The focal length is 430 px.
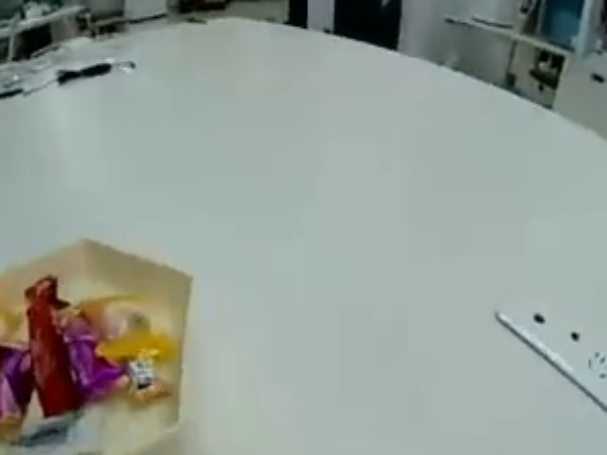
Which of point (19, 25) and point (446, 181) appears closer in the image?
point (446, 181)

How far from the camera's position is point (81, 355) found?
0.774 ft

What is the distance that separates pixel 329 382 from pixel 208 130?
42.8cm

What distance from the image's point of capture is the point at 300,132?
57.7 centimetres

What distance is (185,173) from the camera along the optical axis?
480 millimetres

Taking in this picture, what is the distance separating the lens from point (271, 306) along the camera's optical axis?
310 millimetres

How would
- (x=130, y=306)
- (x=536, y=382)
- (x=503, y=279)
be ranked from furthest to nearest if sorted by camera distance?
(x=503, y=279) > (x=130, y=306) > (x=536, y=382)

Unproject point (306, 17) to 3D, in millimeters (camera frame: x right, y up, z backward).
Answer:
(12, 1688, -3176)

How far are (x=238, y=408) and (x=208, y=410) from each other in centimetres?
1.9

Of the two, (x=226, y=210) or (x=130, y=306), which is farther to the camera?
(x=226, y=210)

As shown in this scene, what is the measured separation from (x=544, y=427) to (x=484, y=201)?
0.894 ft

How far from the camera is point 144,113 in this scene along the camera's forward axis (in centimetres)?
66.1

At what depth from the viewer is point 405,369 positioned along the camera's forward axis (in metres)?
0.26

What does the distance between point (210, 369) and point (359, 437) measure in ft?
0.34

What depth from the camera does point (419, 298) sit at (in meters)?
0.32

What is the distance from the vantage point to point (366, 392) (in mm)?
249

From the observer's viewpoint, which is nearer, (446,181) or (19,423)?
(19,423)

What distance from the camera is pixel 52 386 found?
0.22m

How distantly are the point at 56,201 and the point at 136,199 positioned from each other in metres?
0.11

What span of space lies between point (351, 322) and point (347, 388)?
0.06 m

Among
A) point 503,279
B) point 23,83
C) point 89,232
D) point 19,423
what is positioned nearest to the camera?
point 19,423

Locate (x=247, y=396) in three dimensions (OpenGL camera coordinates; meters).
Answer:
(-0.035, -0.101, -0.246)

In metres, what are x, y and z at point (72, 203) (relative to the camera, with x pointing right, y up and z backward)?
(-0.255, 0.034, -0.435)
